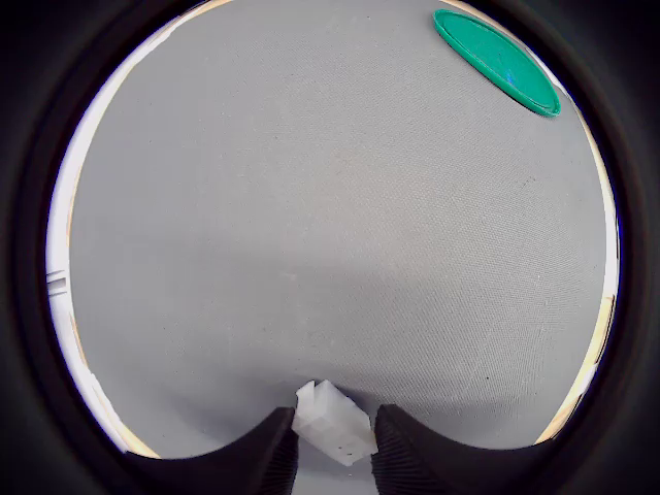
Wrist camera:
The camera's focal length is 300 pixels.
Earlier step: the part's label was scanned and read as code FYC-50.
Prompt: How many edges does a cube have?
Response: A cube has 12 edges.

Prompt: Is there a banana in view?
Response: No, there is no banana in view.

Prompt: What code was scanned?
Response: The scanned code was FYC-50.

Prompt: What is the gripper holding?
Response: It is holding a small white blocky piece between its two dark fingers.

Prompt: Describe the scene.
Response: A wide-angle wrist camera looks onto a plain grey surface with a pale border. A flat green oval or round object lies near the top right edge. Two dark gripper fingers at the bottom have a small white blocky piece between them.

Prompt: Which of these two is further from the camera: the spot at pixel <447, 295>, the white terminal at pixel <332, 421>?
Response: spot at pixel <447, 295>

